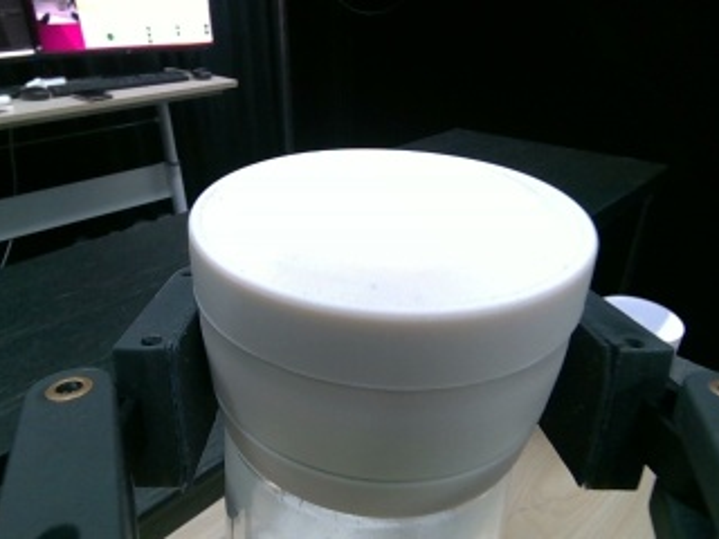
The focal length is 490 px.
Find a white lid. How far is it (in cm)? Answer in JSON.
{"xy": [378, 252], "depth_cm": 6.6}
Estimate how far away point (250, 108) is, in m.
2.108
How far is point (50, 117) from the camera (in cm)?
126.2
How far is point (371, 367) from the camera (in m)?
0.059
